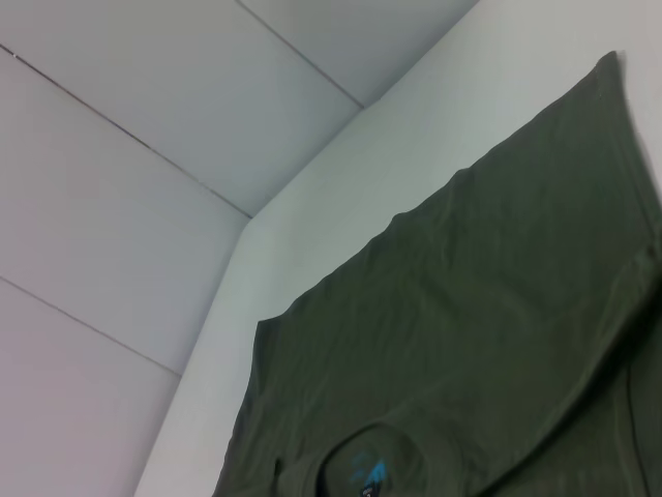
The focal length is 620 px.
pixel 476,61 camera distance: 76.4 centimeters.
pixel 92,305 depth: 102.3 centimeters.
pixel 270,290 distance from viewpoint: 91.5 centimeters.
